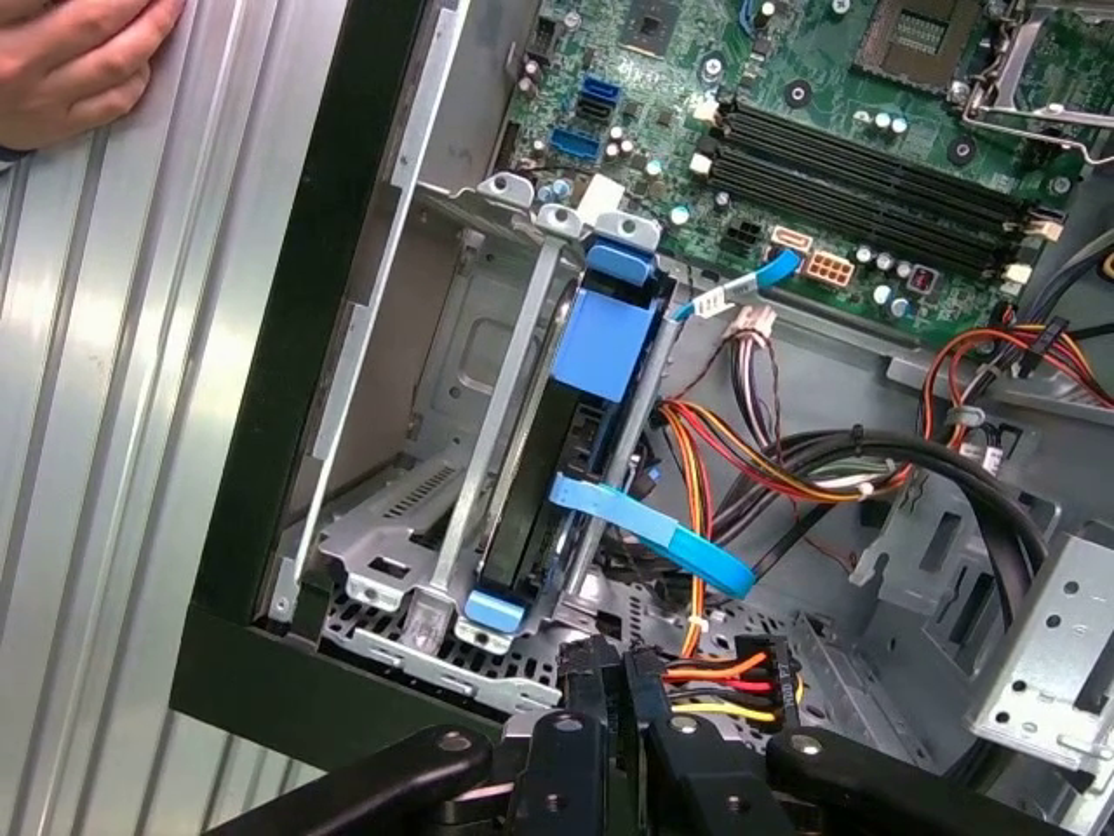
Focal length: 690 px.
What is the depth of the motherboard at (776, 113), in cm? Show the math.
Actual size ≈ 24.6 cm
Edges: (530, 37), (1067, 204)
Size in the image = sqrt((1067 - 530)^2 + (204 - 37)^2) = 562 px
Distance from the camera = focal length * actual size / size in the image = 690 * 24.6 / 562 = 30.2 cm
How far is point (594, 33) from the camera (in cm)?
30.8
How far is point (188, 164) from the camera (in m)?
0.352
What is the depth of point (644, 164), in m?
0.312
